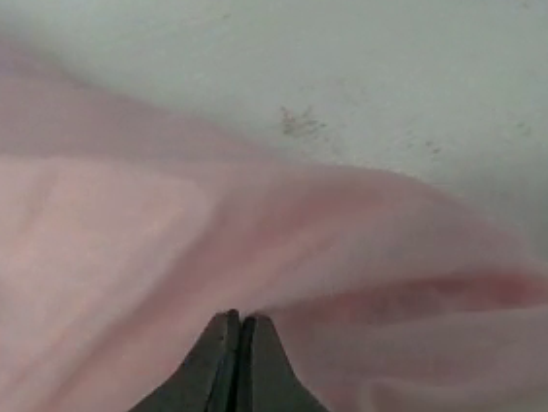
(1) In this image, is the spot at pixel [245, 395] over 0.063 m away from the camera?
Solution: Yes.
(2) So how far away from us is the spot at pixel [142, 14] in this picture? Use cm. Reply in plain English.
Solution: From where the picture was taken, the spot at pixel [142, 14] is about 34.2 cm away.
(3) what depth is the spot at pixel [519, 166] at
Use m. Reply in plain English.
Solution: Looking through the camera, the spot at pixel [519, 166] is about 0.318 m away.
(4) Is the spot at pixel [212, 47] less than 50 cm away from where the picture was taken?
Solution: Yes.
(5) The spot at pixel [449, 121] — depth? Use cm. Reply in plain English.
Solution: Measured from the camera, the spot at pixel [449, 121] is 32.3 cm away.
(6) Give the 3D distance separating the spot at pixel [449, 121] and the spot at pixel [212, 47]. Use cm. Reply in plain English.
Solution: Straight-line distance, the spot at pixel [449, 121] to the spot at pixel [212, 47]: 10.7 cm.
